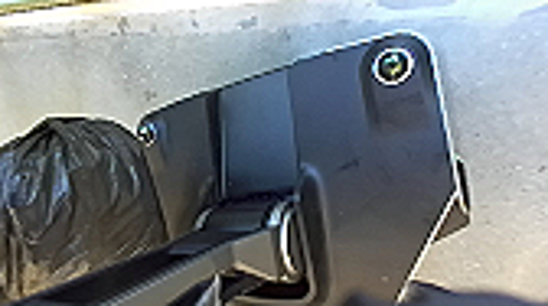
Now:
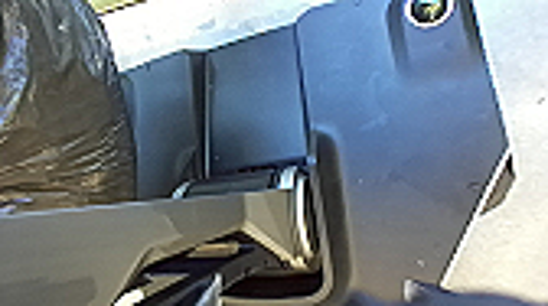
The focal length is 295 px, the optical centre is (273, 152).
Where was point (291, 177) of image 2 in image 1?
[279, 215]
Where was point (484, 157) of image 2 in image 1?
[435, 197]
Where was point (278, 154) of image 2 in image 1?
[277, 183]
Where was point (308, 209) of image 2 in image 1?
[293, 238]
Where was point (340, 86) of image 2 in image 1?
[323, 132]
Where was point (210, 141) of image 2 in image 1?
[227, 169]
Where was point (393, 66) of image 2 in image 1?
[365, 117]
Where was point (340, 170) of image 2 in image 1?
[323, 204]
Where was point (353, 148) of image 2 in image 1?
[333, 185]
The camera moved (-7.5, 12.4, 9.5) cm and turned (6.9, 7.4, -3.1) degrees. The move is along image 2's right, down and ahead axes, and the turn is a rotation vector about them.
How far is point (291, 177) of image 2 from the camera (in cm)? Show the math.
Same point in image 1: (279, 215)
Lens distortion: small
With the camera's turn undone = (279, 215) rotated by (-6.9, -7.4, 3.1) degrees = (236, 253)
Disparity in y = 253 - 177 = 76 px
Pixels from centre = 253 - 152 = 101 px
Depth = (focal length * move down - pixels from centre * move ahead) / disparity = (295 * 12.4 - 101 * 9.5) / 76 = (3658 - 959.5) / 76 = 2698.5 / 76 = 35.5 cm
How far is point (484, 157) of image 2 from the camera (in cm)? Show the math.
Same point in image 1: (435, 197)
Lens distortion: small
With the camera's turn undone = (435, 197) rotated by (-6.9, -7.4, 3.1) degrees = (389, 238)
Disparity in x = 389 - 484 = -95 px
Pixels from centre = 389 - 273 = 116 px
Depth = (focal length * move right - pixels from centre * move ahead) / disparity = (295 * (-7.5) - 116 * 9.5) / (-95) = (-2212.5 - 1102) / (-95) = -3314.5 / (-95) = 34.9 cm
